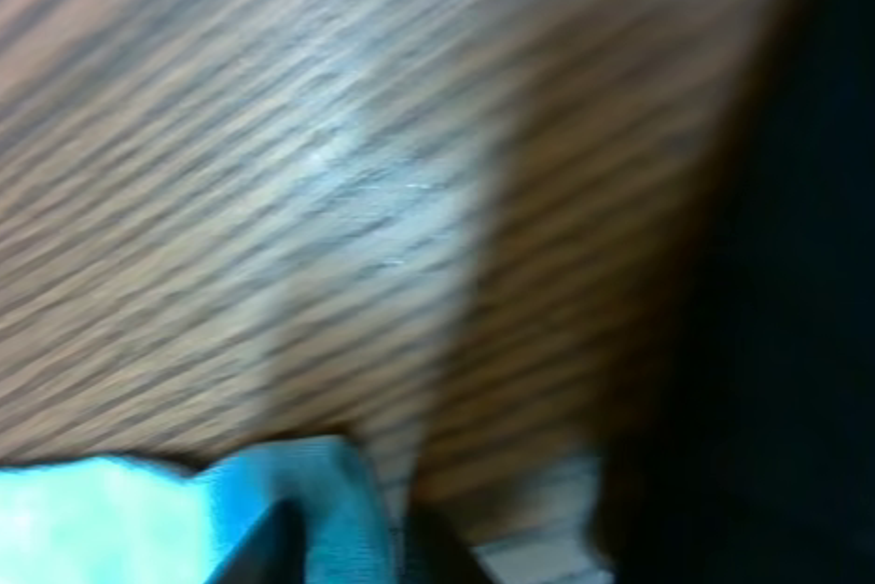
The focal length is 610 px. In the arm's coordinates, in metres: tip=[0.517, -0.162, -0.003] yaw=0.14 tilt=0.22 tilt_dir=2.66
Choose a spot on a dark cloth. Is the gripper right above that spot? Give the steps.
Dark cloth: at (791, 549)
Spot straight below the gripper: (351, 535)
Gap right in the image ≈ 0.055 m
Gap up in the image ≈ 0.015 m (measured parallel to the ground, though from here the point appears below the landing spot)
Image right, in the arm's axes = (cos(yaw), sin(yaw)) = (cos(0.14), sin(0.14)) = (0.990, 0.140)
Image up, in the arm's axes = (-sin(yaw), cos(yaw)) = (-0.140, 0.990)
Move = gap right * image right + gap up * image up = 0.055 * (0.990, 0.140) + 0.015 * (-0.140, 0.990) = (0.052, 0.023) m
Goal = tip + move = (0.517, -0.162) + (0.052, 0.023) = (0.569, -0.139) m
Length of the move = sqrt(0.052^2 + 0.023^2) = 0.057 m
Lined up (within 0.02 m)? 0.057 >= 0.02, so no
